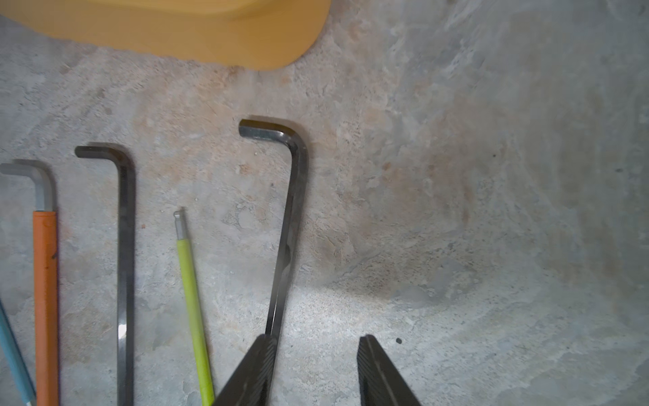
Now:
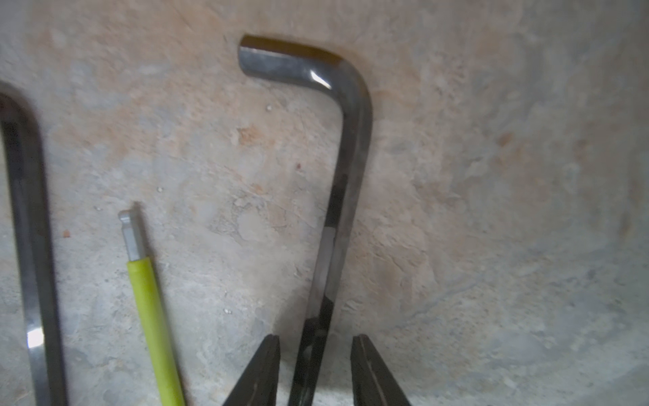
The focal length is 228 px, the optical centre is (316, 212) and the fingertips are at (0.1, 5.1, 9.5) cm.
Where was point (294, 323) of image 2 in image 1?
[270, 279]
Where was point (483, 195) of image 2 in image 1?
[378, 198]
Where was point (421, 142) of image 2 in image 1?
[339, 169]
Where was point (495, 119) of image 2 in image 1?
[380, 155]
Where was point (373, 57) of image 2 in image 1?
[310, 125]
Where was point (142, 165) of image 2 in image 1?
[187, 186]
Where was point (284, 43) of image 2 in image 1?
[261, 122]
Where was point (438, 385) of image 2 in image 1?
[363, 323]
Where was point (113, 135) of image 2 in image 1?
[173, 170]
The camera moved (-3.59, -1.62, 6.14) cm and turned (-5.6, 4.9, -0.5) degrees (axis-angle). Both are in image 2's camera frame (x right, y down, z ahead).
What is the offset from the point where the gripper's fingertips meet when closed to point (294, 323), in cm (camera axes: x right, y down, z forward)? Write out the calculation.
Match in image 1: (270, 279)
Lens distortion: small
Corrected for the turn = (270, 279) rotated by (5.6, -4.9, 0.5) degrees = (250, 256)
Shift in y = 256 - 323 = -67 px
Pixels from centre = 256 - 212 = 44 px
Depth = (focal length × move down - pixels from centre × move ahead) / shift = (228 × (-1.62) - 44 × 6.14) / (-67) = (-369.36 - 270.16) / (-67) = -639.52 / (-67) = 9.5 cm
Right of the camera ≈ -0.9 cm
Down from the camera ≈ 4.3 cm
Offset = (right, down, depth) - fingertips = (-0.9, 4.3, 9.5) - (0.1, 5.1, 9.5) = (-1.0, -0.8, 0.0) cm
Is that point where the fingertips would close? yes
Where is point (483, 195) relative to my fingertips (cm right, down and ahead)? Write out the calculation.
Match in image 1: (378, 198)
Lens distortion: small
Corrected for the turn = (378, 198) rotated by (5.6, -4.9, 0.5) degrees = (358, 176)
Shift in x = 358 - 483 = -125 px
Pixels from centre = 358 - 316 = 42 px
Depth = (focal length × move right - pixels from centre × move ahead) / shift = (228 × (-3.59) - 42 × 6.14) / (-125) = (-818.52 - 257.88) / (-125) = -1076.4 / (-125) = 8.6 cm
Right of the camera = (x - centre x) × depth / focal length = (483 - 316) × 8.6 / 228 = 6.3 cm
Down from the camera = (y - centre y) × depth / focal length = (195 - 212) × 8.6 / 228 = -0.6 cm
Offset = (right, down, depth) - fingertips = (6.3, -0.6, 8.6) - (0.1, 5.1, 9.5) = (6.2, -5.7, -0.9) cm
Is that point where the fingertips would close? no
